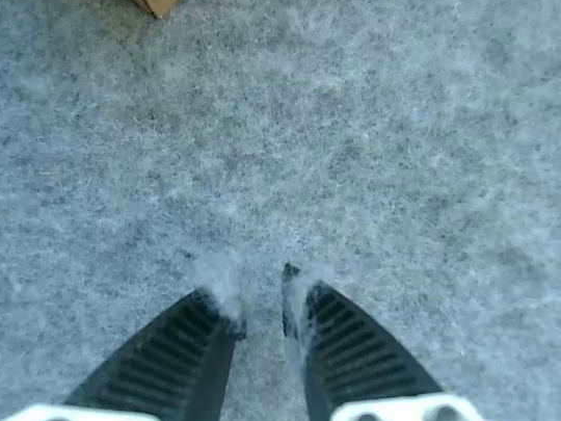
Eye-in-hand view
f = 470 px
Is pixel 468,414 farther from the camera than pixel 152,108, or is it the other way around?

pixel 152,108

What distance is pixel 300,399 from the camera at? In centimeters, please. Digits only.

13.3

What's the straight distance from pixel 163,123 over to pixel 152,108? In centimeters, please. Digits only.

0.6

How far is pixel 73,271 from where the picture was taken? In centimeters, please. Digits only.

13.7

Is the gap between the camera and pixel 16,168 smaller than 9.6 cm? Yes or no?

No.

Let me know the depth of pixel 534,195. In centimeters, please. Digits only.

13.1

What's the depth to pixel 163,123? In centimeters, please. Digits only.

13.6

